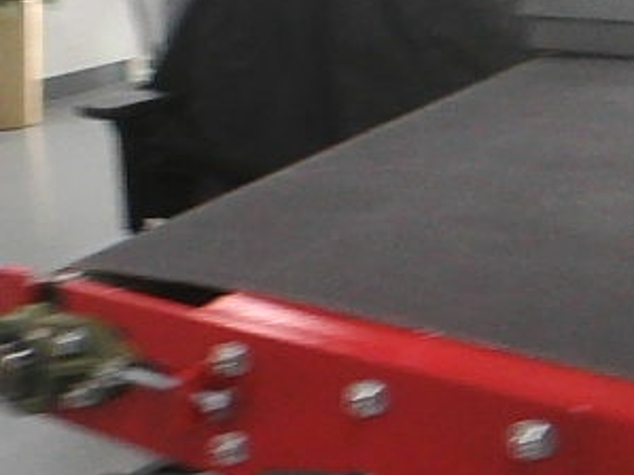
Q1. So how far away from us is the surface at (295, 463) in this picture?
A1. Roughly 53.4 cm.

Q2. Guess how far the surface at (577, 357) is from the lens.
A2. 49.4 cm from the camera.

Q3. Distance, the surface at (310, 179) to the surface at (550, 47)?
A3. My estimate is 47.7 cm.

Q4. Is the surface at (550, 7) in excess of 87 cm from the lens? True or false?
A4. True

